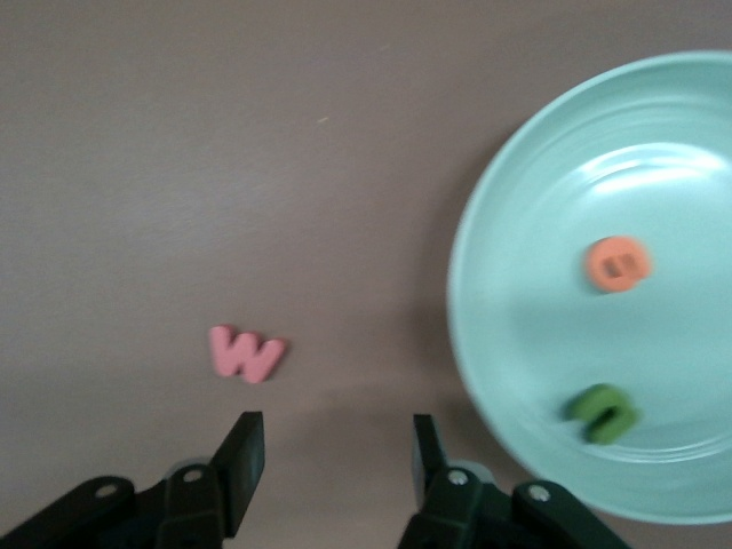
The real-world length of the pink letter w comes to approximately 3 cm.
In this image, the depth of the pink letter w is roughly 22 cm.
